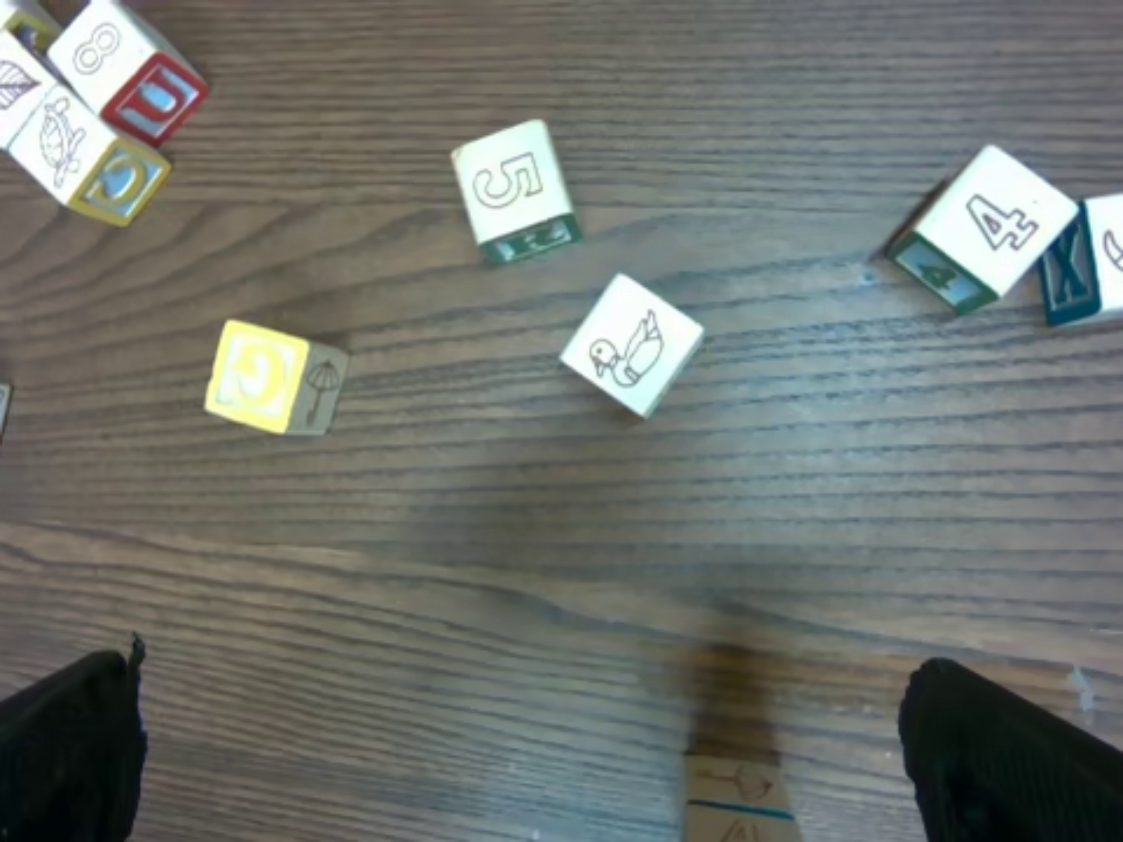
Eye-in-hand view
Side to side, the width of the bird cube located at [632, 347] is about 3.1 centimeters.
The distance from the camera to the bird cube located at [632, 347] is 21.6 centimeters.
